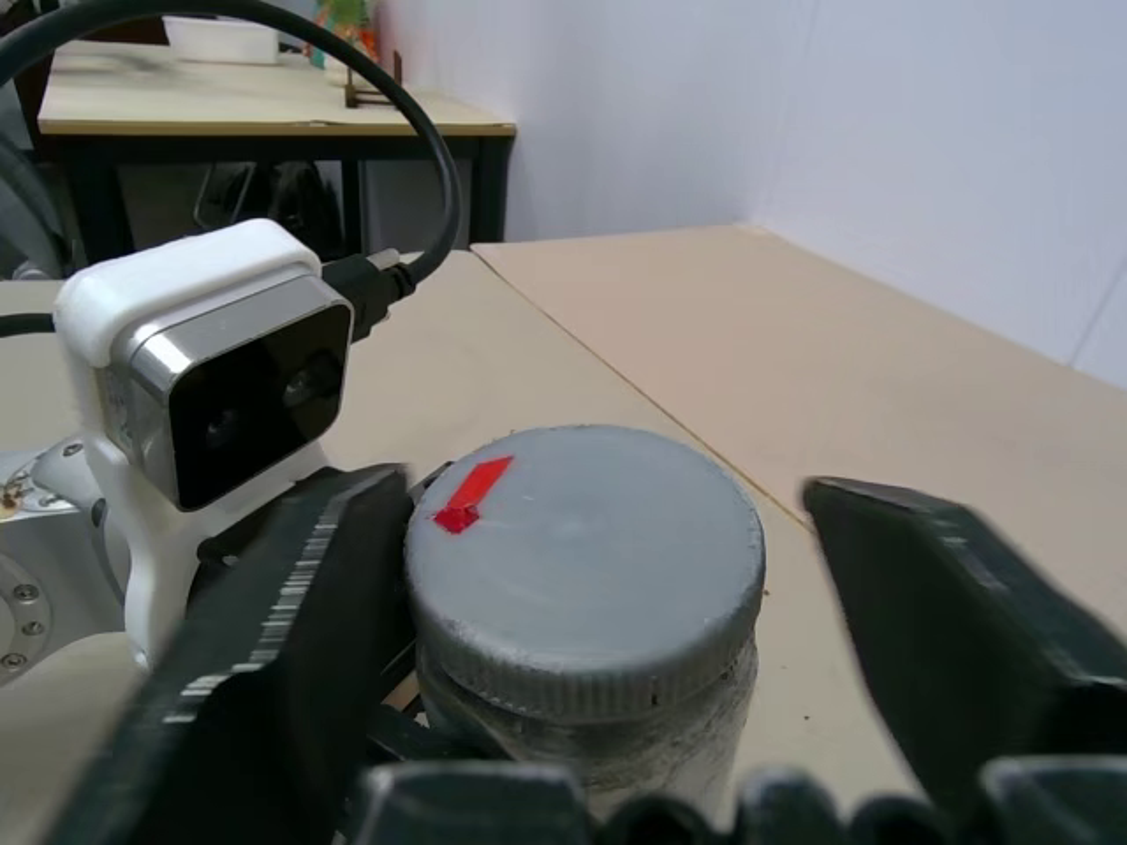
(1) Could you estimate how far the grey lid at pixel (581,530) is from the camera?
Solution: 89 millimetres
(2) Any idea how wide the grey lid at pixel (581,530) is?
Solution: 43 millimetres
